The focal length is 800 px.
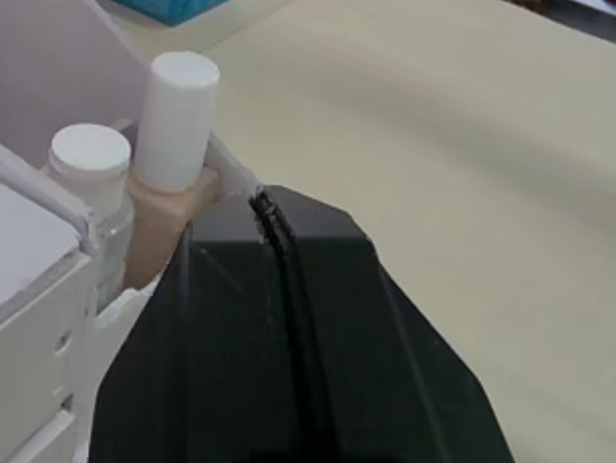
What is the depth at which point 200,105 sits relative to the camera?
0.844 ft

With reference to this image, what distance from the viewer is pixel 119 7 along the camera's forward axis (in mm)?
554

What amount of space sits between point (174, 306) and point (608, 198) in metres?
0.459

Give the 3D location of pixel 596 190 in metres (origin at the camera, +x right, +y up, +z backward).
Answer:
(0.168, 0.026, -0.496)

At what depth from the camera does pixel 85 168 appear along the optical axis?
21.6cm

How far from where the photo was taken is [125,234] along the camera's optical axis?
256mm

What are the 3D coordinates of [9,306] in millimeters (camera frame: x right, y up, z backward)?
(-64, -17, -167)

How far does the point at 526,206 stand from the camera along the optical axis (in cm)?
46.5

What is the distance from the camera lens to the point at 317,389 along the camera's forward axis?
0.217 feet

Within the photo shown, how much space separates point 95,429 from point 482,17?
68.5cm

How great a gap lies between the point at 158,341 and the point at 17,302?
0.365 feet

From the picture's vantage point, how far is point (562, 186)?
492 millimetres

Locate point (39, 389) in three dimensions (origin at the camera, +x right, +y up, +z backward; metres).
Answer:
(-0.067, -0.040, -0.197)

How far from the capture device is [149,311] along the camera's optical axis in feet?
0.246

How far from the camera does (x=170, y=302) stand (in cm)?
7.3

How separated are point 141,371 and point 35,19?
0.265 meters

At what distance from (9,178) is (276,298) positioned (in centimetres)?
13.4
